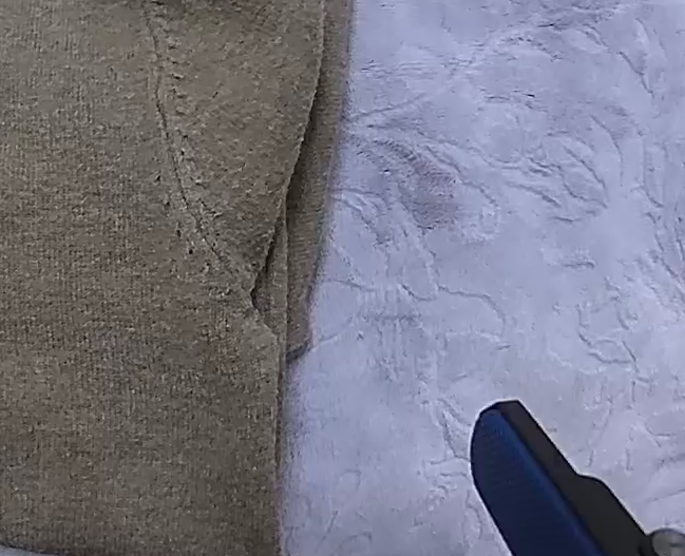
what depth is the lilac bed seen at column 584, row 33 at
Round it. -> 27 cm
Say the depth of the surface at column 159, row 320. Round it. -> 19 cm
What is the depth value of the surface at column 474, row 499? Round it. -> 24 cm
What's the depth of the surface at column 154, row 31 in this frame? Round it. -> 20 cm
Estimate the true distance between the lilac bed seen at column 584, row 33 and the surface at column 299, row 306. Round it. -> 18 cm
